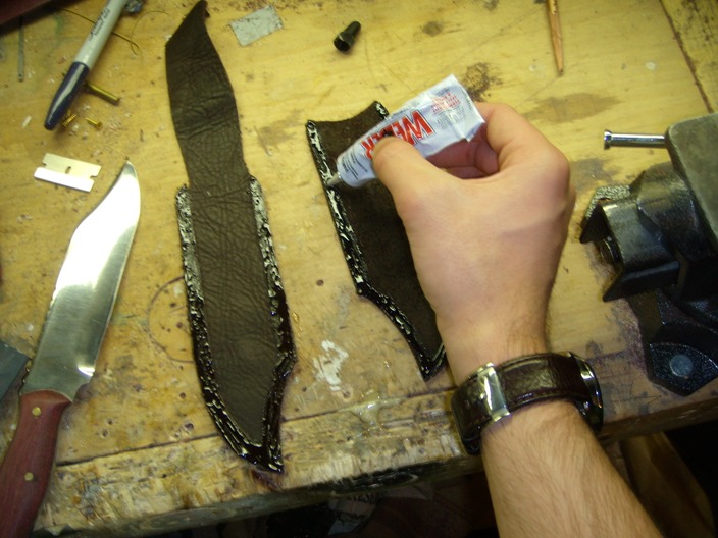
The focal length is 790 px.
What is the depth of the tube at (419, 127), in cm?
50.6
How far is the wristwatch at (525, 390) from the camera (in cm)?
40.2
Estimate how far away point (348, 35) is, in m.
0.561
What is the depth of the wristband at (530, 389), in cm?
40.2
